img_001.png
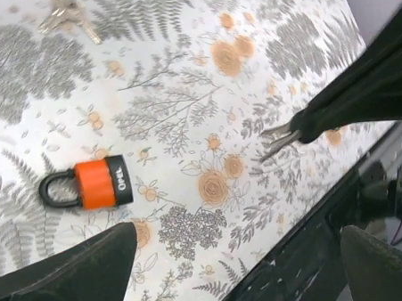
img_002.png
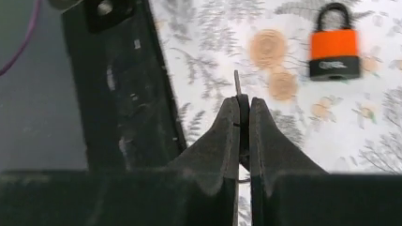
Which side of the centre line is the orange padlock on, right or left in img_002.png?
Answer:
Right
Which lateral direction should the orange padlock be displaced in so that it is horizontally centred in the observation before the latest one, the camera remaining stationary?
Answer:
Right
